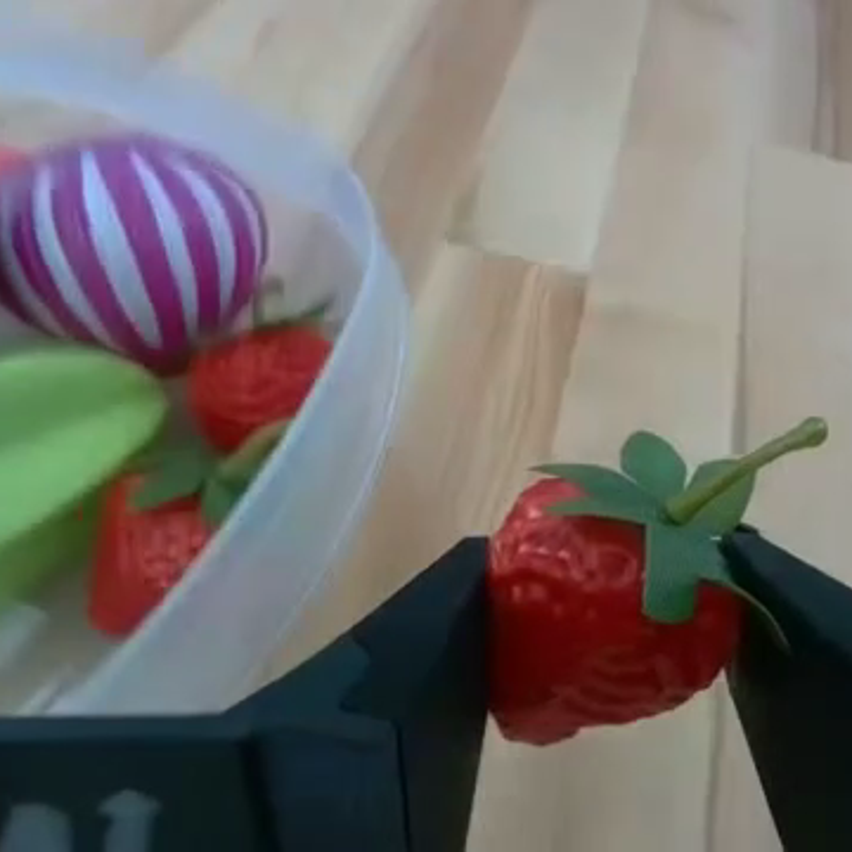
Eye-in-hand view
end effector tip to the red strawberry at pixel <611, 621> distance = 2.3 cm
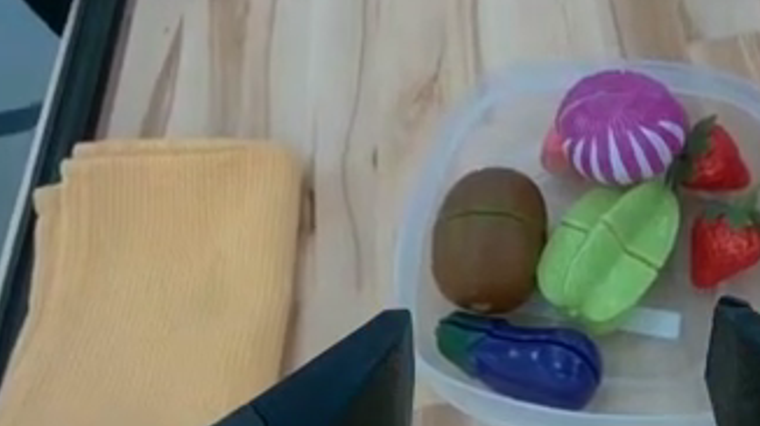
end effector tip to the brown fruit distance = 20.8 cm
